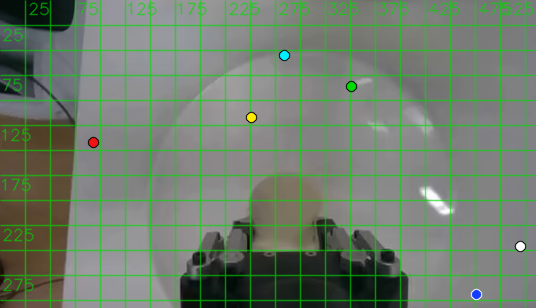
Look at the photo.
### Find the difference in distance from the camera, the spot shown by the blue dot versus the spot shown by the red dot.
about 2.4 inches

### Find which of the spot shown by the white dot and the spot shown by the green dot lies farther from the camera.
the spot shown by the white dot

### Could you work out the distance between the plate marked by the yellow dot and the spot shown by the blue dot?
about 13.2 inches

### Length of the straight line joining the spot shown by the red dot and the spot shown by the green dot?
about 10.0 inches

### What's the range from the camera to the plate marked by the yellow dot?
about 11.1 inches

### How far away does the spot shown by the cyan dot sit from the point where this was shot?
about 10.9 inches

